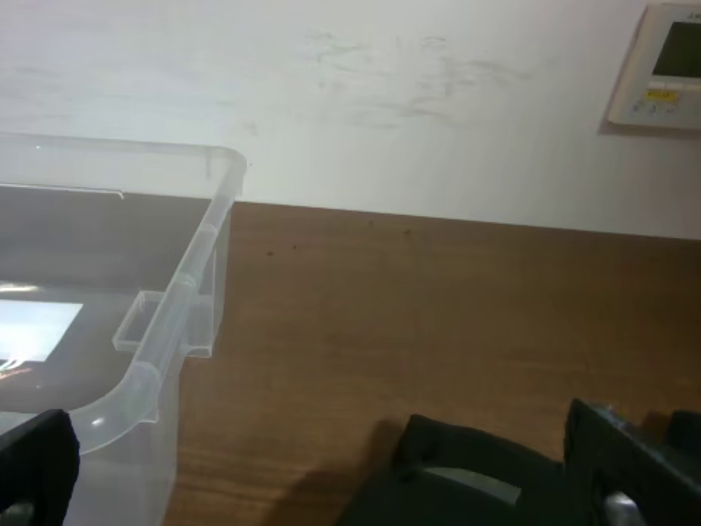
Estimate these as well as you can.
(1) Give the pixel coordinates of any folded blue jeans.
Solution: Not in view.
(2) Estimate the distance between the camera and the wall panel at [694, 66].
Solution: 562 mm.
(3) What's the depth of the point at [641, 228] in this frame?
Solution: 669 mm.
